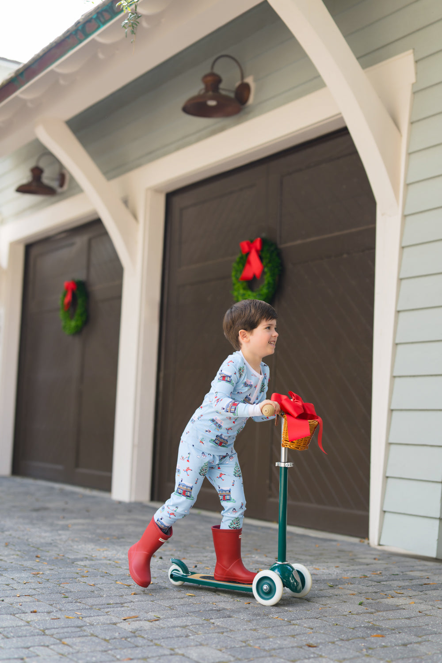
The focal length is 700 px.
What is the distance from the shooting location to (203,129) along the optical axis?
6500 millimetres

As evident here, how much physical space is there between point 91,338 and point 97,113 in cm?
260

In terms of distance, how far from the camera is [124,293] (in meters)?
7.31

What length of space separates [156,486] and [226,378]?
13.8 ft

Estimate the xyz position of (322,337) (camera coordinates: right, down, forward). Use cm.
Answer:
(78, 5, 534)

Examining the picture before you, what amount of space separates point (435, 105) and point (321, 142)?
3.85 feet

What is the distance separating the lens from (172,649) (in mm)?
2287

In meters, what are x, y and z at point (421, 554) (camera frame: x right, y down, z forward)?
(1.21, 1.34, 4.20)

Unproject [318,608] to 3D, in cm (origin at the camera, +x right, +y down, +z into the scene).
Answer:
(40, 114, 287)

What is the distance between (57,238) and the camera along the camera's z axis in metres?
9.16

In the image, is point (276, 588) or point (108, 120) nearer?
point (276, 588)

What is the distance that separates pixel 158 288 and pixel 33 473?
3642 millimetres

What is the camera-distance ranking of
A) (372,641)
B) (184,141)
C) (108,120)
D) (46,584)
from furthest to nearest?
(108,120), (184,141), (46,584), (372,641)

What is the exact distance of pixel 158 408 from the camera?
23.0 ft

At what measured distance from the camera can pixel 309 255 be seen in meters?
5.48

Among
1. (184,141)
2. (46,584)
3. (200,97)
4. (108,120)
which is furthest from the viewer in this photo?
(108,120)

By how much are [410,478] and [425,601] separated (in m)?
1.31

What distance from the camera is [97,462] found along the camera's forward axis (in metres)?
7.86

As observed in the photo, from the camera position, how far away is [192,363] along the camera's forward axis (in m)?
6.66

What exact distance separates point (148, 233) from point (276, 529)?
3.26m

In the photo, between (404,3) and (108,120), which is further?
(108,120)

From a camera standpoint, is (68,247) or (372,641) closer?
(372,641)

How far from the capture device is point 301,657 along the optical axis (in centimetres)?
224
